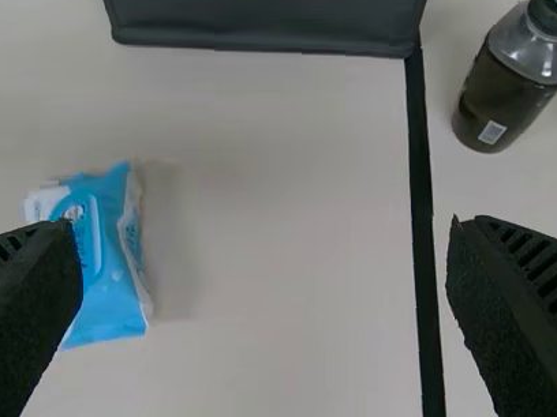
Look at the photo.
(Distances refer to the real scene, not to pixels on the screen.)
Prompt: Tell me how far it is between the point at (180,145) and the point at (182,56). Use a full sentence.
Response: Measured point to point, the point at (180,145) and the point at (182,56) are 99 millimetres apart.

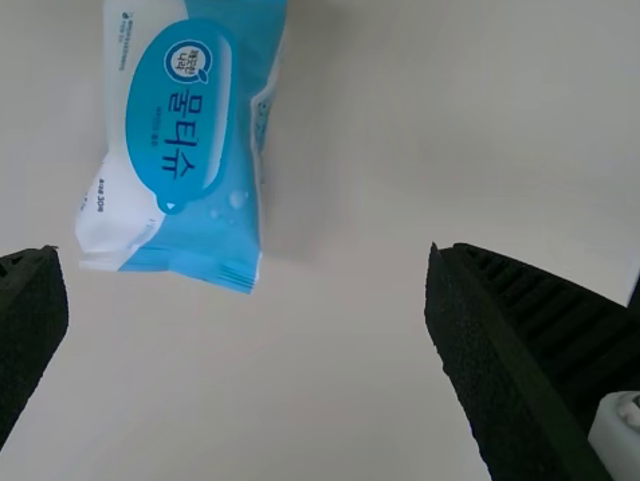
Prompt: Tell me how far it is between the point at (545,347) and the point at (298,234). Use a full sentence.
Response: Measured point to point, the point at (545,347) and the point at (298,234) are 207 millimetres apart.

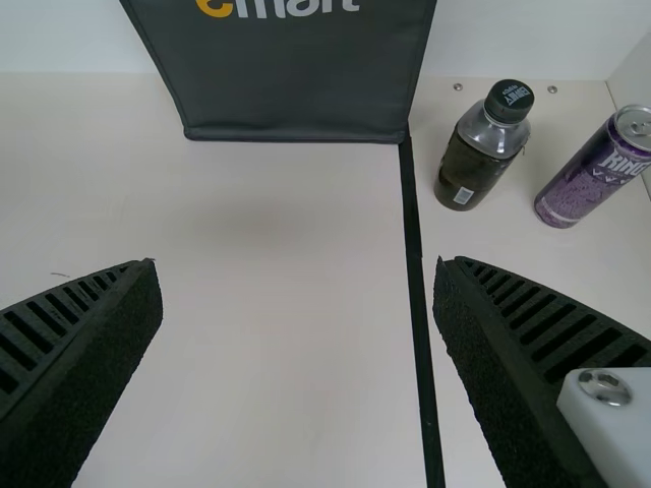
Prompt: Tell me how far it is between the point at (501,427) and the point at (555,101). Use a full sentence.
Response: Measured point to point, the point at (501,427) and the point at (555,101) are 644 millimetres apart.

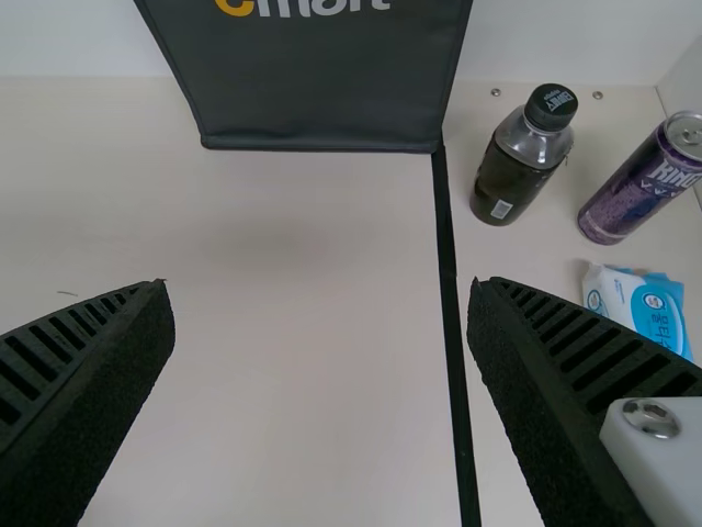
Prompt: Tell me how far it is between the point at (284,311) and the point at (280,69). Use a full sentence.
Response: Measured point to point, the point at (284,311) and the point at (280,69) are 249 millimetres apart.

